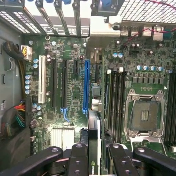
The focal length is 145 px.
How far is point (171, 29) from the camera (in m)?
0.253
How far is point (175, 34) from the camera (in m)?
0.266
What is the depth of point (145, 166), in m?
0.093
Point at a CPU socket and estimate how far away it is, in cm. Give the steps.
Location: (144, 115)
Opposite edges: (143, 139), (145, 94)
Size in pixels = sqrt((145 - 143)^2 + (139 - 94)^2) = 45 px
Actual size ≈ 8.7 cm
Distance = focal length * actual size / size in pixels = 145 * 8.7 / 45 = 28.0 cm
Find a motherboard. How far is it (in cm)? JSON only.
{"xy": [73, 95], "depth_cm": 27.5}
